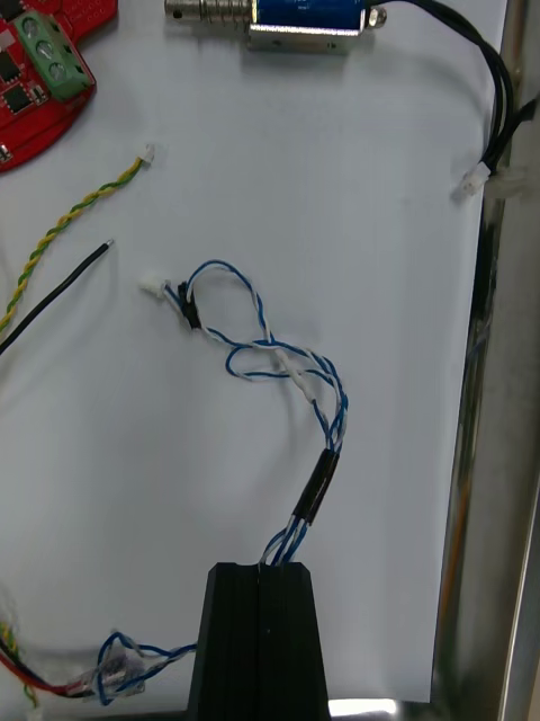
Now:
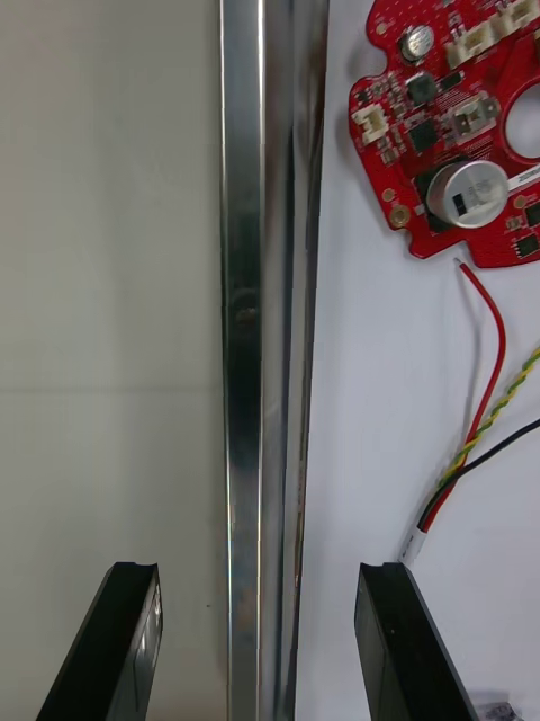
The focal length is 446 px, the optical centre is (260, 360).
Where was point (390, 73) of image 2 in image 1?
out of view
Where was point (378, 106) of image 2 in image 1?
out of view
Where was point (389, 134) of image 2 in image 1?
out of view
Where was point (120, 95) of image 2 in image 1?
out of view
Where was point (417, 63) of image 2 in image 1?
out of view
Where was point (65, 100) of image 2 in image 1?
out of view
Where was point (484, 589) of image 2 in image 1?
[61, 537]
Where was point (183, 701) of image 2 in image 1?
out of view
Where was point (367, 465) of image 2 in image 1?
out of view
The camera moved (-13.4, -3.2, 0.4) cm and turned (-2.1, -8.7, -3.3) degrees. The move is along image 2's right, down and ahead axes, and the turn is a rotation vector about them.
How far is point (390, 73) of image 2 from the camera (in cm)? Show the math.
Same point in image 1: out of view, so can't triangulate
Depth by eye: about 11.2 cm
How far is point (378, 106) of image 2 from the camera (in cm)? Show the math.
Same point in image 1: out of view, so can't triangulate
Depth by eye: about 11.4 cm
